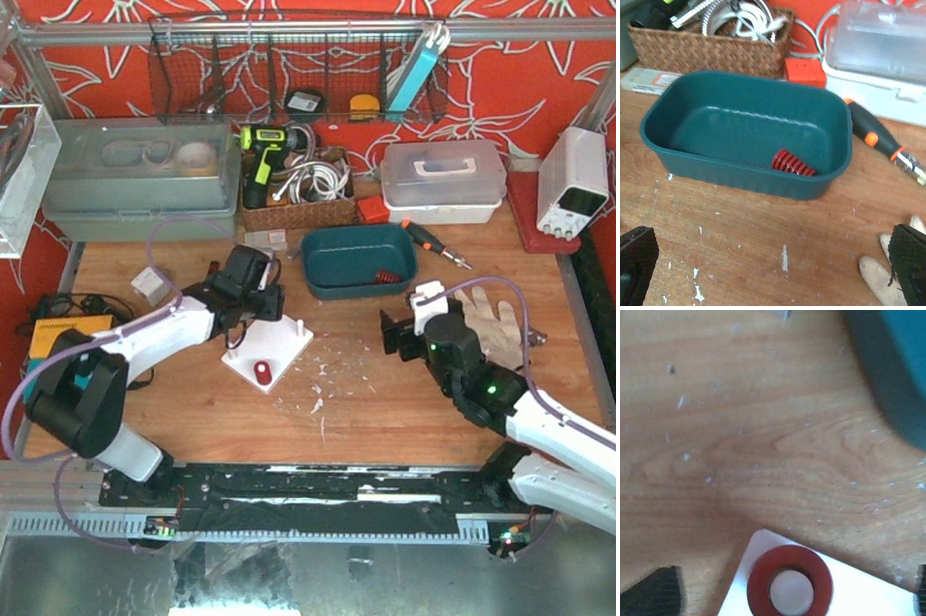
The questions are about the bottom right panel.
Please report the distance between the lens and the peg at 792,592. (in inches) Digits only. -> 4.5
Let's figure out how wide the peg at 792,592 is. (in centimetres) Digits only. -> 1.5
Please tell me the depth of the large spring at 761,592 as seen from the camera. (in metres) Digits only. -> 0.116
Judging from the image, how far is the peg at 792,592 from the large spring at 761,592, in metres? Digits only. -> 0.010
